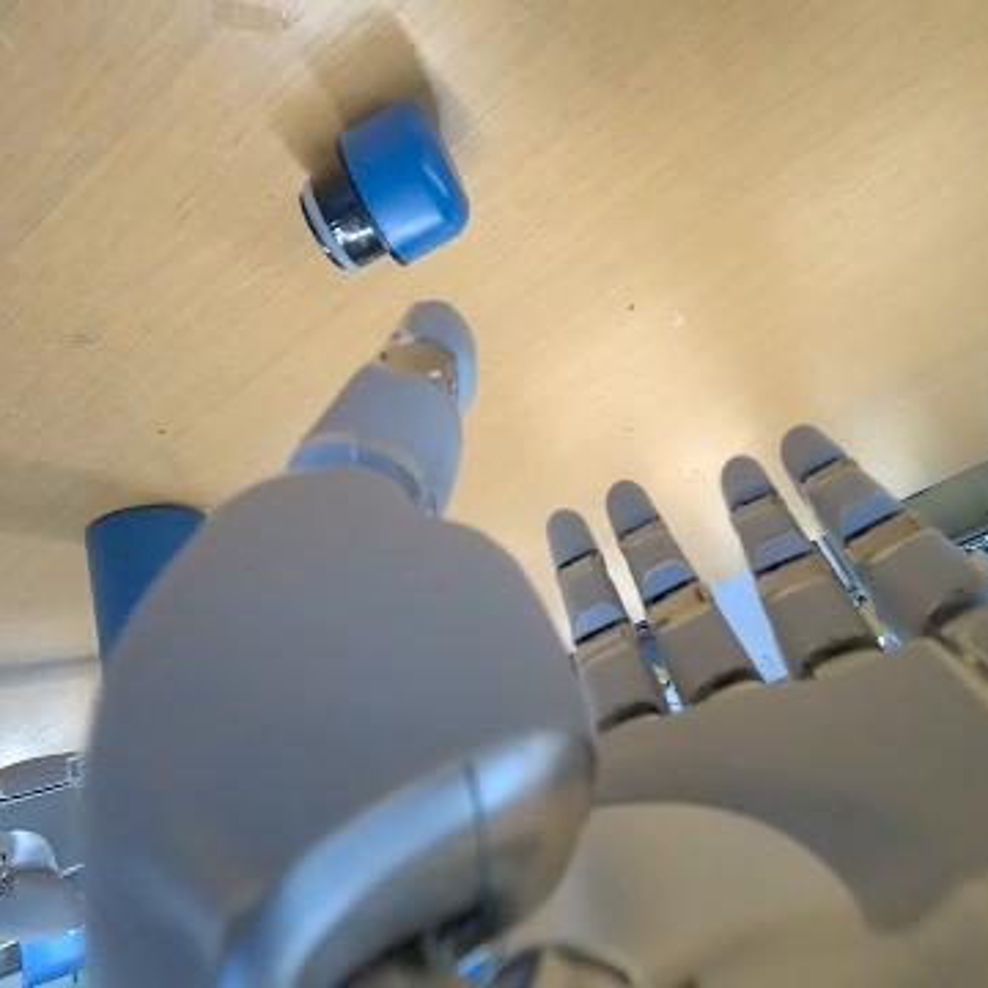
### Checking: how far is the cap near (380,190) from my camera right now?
The range from the camera to the cap near (380,190) is 8.3 in.

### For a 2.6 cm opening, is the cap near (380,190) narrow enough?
no

